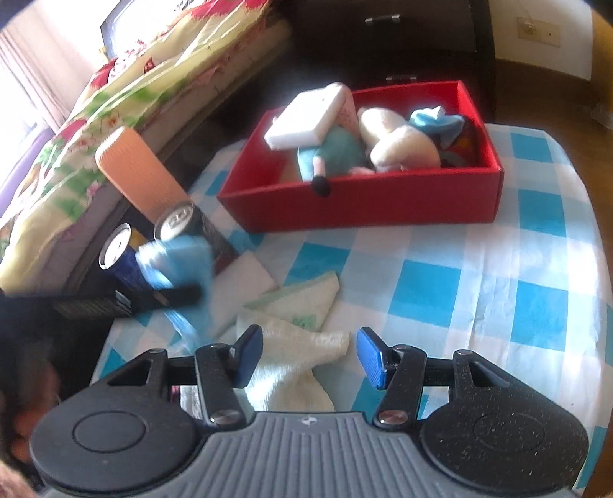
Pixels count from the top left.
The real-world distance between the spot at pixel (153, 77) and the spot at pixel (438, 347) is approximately 66.4 cm.
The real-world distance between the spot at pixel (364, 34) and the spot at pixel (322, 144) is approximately 57.2 cm.
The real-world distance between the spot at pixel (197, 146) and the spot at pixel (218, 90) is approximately 13.4 cm.
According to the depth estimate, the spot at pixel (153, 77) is 43.0 cm from the camera.
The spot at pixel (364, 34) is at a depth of 54.0 cm.
